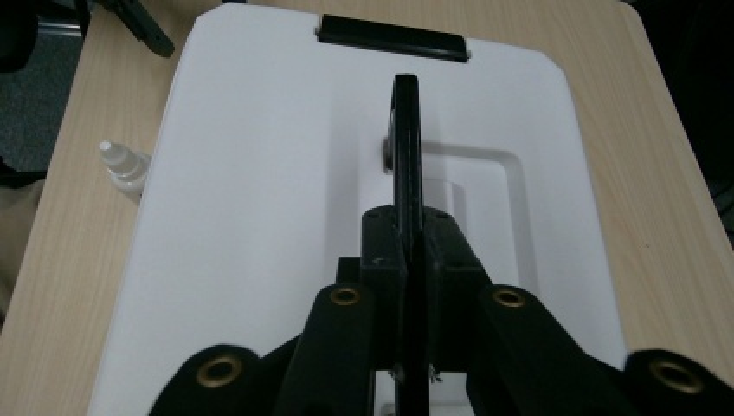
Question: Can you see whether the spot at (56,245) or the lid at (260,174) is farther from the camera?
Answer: spot at (56,245)

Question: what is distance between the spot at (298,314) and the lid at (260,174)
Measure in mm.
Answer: 45

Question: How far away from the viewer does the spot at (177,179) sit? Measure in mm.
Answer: 110

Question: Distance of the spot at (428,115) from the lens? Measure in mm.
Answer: 149

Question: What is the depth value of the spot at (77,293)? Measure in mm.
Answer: 271

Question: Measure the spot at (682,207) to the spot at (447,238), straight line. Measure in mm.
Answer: 403

